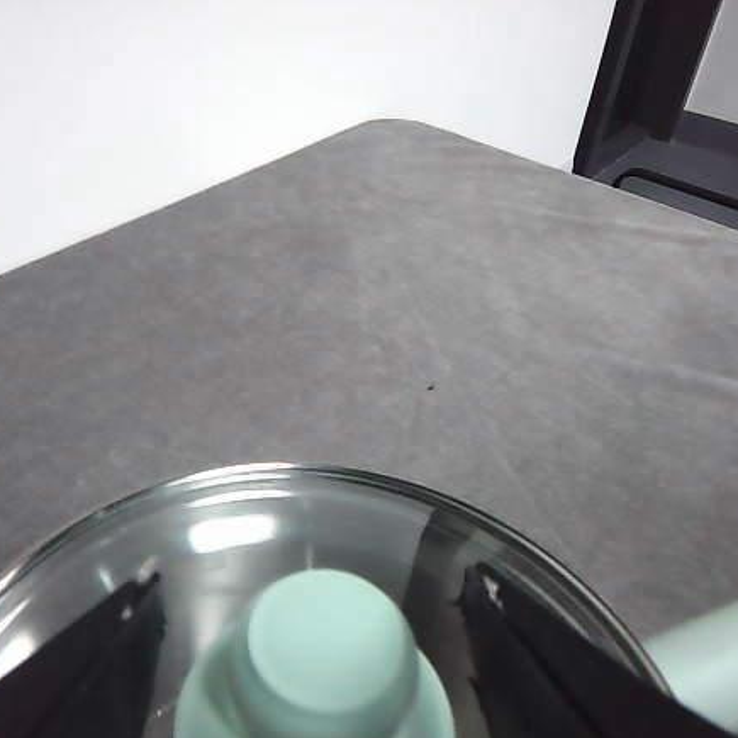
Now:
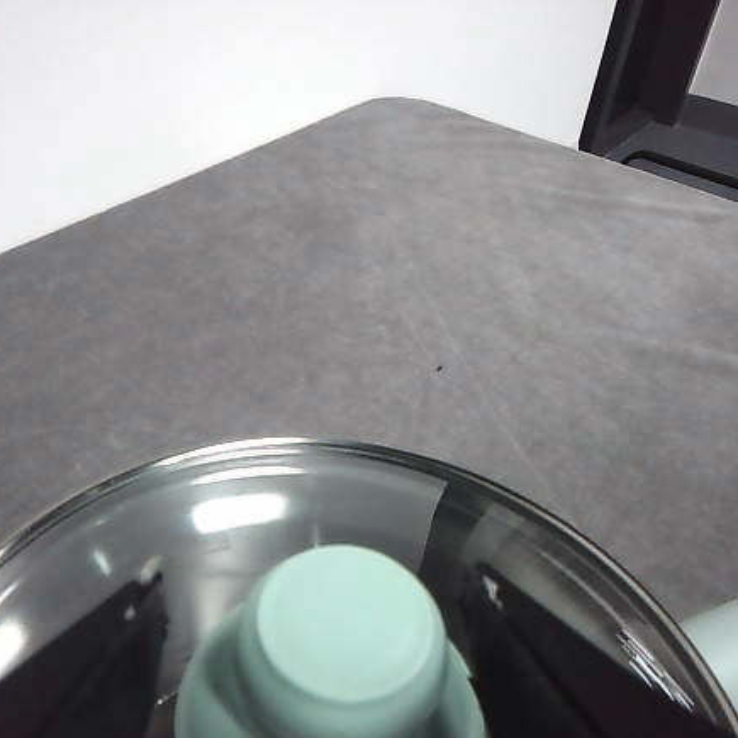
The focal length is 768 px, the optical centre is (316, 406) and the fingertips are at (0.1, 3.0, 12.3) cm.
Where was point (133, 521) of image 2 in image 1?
[135, 541]
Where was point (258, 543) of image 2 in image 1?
[253, 562]
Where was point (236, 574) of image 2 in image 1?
[232, 590]
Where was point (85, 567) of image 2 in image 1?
[90, 584]
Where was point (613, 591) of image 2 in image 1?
[583, 613]
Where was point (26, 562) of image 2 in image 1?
[36, 580]
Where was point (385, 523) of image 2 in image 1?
[373, 544]
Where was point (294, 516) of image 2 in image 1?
[286, 537]
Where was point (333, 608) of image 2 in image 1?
[318, 633]
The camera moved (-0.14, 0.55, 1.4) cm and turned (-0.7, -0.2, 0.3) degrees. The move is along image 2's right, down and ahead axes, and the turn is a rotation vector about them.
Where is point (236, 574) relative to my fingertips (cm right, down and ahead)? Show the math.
In image 1: (232, 590)
Lens distortion: small
Without the rotation = (232, 590) rotated by (0.7, 0.2, -0.3) degrees = (236, 580)
Shift in y = 580 − 574 = 6 px, too small to triangulate
Depth ≈ 18.7 cm
Right of the camera = (x − centre x) × depth / focal length = (236 − 316) × 18.7 / 768 = -1.9 cm
Down from the camera = (y − centre y) × depth / focal length = (574 − 406) × 18.7 / 768 = 4.1 cm
Offset = (right, down, depth) − fingertips = (-1.9, 4.1, 18.7) − (0.1, 3.0, 12.3) = (-2.0, 1.1, 6.4) cm
Between the fingers? no
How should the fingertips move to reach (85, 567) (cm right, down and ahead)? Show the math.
In image 1: (90, 584)
Lens distortion: small
Without the rotation = (90, 584) rotated by (0.7, 0.2, -0.3) degrees = (94, 575)
Shift in x = 94 − 85 = 9 px, too small to triangulate
Depth ≈ 17.0 cm
Right of the camera = (x − centre x) × depth / focal length = (85 − 316) × 17.0 / 768 = -5.1 cm
Down from the camera = (y − centre y) × depth / focal length = (567 − 406) × 17.0 / 768 = 3.6 cm
Offset = (right, down, depth) − fingertips = (-5.1, 3.6, 17.0) − (0.1, 3.0, 12.3) = (-5.2, 0.6, 4.7) cm
Between the fingers? no
